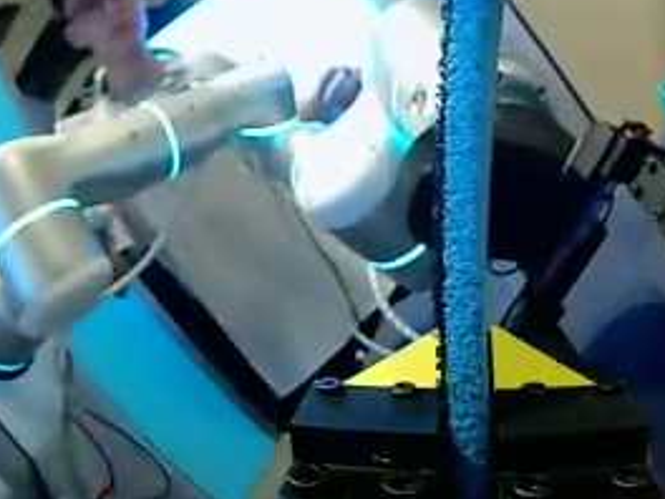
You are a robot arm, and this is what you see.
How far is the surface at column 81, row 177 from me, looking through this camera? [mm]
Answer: 553
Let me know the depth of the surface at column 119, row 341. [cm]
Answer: 260
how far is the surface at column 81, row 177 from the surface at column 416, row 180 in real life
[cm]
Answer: 45
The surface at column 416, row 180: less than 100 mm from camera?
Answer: no
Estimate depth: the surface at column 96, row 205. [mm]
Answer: 590
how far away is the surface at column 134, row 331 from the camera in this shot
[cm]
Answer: 268
